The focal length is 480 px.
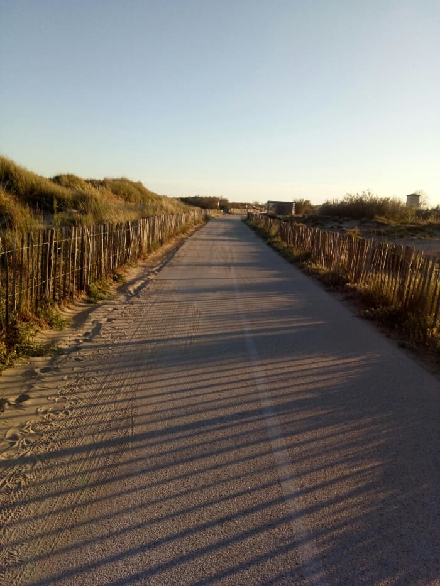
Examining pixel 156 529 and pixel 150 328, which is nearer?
pixel 156 529

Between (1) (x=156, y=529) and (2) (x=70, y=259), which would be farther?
(2) (x=70, y=259)

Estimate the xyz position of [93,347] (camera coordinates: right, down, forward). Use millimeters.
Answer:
(-1805, 783, 6859)

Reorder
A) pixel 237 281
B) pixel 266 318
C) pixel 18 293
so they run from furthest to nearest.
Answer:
pixel 237 281 > pixel 266 318 > pixel 18 293

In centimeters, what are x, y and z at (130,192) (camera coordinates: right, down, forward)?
(-784, -880, 4191)

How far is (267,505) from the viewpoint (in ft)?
11.0

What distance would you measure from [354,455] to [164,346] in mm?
3554

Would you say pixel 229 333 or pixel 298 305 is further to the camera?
pixel 298 305

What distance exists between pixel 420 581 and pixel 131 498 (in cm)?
188

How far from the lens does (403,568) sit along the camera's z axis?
281 centimetres

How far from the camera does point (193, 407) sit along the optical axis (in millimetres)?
4855

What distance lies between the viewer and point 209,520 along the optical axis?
315 cm

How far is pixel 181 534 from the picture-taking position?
119 inches

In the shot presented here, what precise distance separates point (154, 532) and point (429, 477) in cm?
218

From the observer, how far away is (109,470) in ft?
12.2

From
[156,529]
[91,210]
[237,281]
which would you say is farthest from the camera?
[91,210]

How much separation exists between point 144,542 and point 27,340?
169 inches

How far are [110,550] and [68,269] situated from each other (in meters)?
7.11

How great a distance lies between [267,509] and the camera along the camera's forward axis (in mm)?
3303

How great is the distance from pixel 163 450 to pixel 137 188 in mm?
44985

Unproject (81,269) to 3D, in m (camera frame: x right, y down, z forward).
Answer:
(-2.95, -0.51, 10.20)

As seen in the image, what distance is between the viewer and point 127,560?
2.77 metres

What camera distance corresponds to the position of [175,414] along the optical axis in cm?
468
